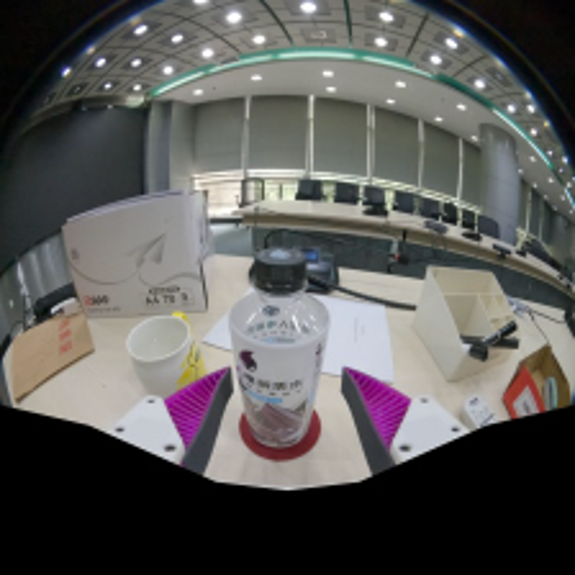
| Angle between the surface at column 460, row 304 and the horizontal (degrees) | 87 |
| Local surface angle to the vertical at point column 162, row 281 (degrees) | 4 |
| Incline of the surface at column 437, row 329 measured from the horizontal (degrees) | 89 |
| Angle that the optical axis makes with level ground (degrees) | 27 |
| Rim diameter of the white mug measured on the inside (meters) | 0.076 |
